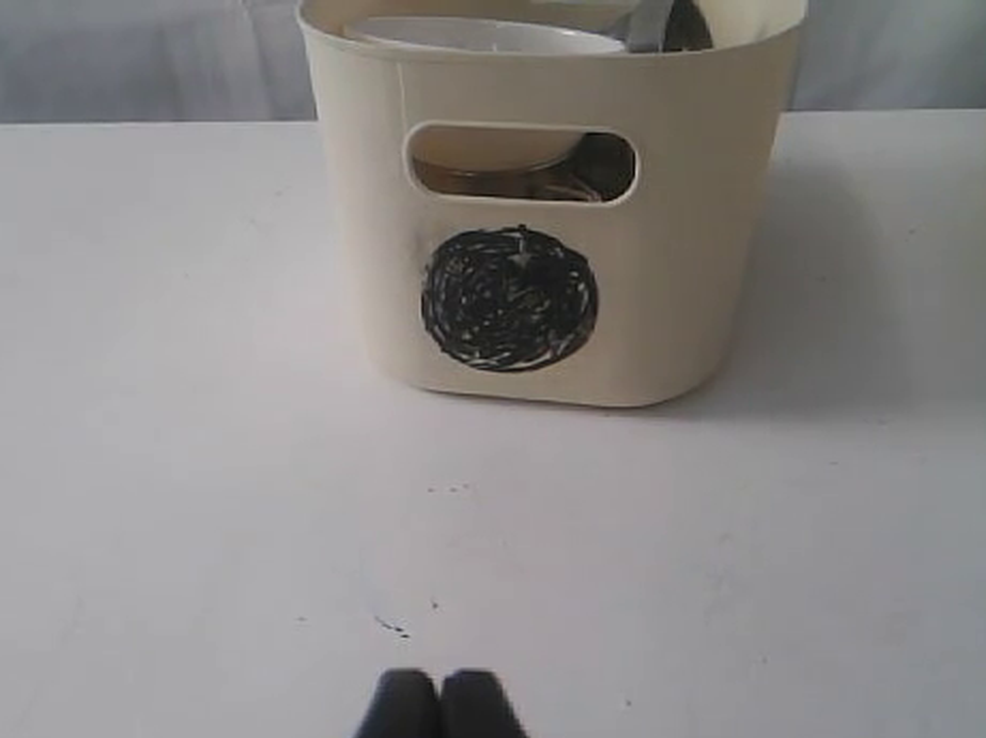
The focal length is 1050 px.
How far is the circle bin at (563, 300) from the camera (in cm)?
37.6
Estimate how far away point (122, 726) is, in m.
0.31
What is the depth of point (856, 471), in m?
0.39
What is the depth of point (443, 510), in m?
0.38
